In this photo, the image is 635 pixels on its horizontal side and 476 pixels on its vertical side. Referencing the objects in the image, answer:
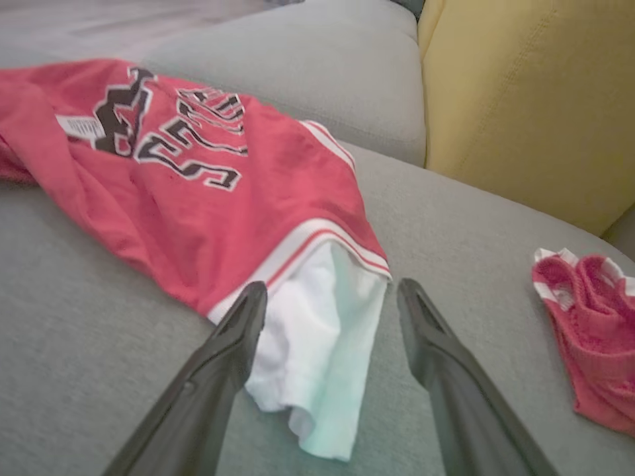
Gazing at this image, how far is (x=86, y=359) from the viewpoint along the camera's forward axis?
0.518ft

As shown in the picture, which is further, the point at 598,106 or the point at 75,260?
the point at 598,106

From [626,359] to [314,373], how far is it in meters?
0.184

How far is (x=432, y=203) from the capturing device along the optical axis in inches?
13.29

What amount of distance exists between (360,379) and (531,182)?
476 millimetres

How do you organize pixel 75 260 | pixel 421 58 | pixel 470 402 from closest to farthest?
1. pixel 470 402
2. pixel 75 260
3. pixel 421 58

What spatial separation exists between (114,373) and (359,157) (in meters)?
0.317

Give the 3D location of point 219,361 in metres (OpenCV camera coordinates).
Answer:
(-0.024, 0.030, 0.077)

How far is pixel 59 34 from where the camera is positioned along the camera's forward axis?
152.0 cm

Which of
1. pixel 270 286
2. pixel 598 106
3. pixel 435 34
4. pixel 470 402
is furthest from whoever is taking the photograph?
pixel 435 34

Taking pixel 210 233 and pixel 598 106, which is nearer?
pixel 210 233

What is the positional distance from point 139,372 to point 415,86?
86.5 cm

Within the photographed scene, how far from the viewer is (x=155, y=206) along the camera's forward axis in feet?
0.689

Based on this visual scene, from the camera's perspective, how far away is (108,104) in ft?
0.913

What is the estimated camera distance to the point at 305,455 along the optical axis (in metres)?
0.146

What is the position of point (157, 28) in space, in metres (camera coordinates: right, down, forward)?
(-0.891, -1.166, 1.894)

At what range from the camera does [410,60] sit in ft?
3.353

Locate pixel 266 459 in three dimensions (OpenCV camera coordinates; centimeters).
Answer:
(-2.4, 10.2, 14.2)

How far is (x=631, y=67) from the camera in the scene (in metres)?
0.387

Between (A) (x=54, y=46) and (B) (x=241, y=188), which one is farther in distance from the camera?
(A) (x=54, y=46)

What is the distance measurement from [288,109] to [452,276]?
1.430 ft

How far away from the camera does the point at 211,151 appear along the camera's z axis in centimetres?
24.2

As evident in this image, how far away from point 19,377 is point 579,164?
636 millimetres
